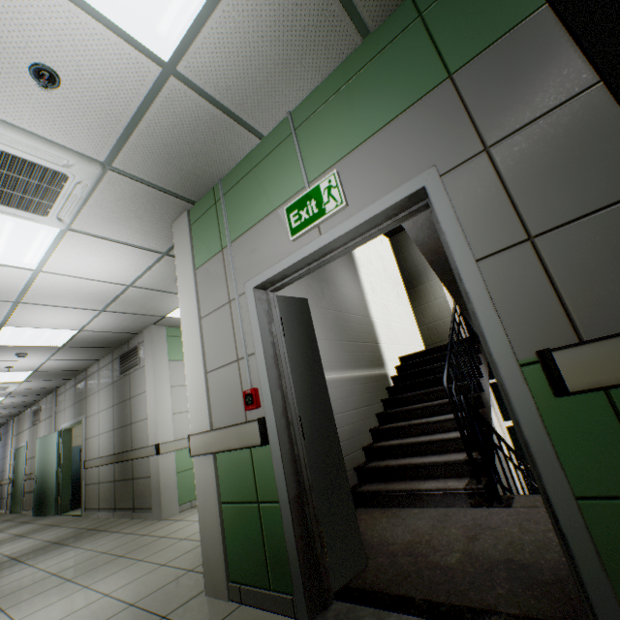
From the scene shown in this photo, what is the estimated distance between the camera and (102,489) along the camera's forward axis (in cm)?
649

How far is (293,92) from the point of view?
7.37 feet

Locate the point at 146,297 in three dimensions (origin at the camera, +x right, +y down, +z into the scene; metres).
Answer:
(-2.54, -0.19, 4.82)

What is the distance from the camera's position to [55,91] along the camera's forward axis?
1923 millimetres

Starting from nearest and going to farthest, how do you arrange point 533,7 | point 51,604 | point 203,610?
point 533,7 < point 203,610 < point 51,604

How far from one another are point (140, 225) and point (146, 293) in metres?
1.72

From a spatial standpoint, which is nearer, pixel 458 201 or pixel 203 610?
pixel 458 201

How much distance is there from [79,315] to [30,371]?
148 inches

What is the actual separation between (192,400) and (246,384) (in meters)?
0.70

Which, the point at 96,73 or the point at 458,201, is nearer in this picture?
the point at 458,201

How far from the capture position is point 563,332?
1234 mm

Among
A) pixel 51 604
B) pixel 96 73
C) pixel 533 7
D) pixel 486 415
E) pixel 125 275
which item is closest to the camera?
pixel 533 7

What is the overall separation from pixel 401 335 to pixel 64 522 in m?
8.30

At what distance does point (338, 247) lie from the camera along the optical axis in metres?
2.07

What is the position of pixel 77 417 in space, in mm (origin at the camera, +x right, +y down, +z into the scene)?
(-5939, 2729, 7902)

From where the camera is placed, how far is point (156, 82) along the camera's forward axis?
2008 mm

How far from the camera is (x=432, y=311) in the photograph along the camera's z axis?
762 cm

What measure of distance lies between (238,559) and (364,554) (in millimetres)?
897

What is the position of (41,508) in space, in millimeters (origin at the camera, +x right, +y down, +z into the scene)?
(-7154, 5272, 8250)

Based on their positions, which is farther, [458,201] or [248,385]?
[248,385]

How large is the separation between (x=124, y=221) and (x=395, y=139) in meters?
2.72

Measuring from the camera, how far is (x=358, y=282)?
19.7 feet

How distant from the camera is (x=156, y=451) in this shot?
17.2 ft
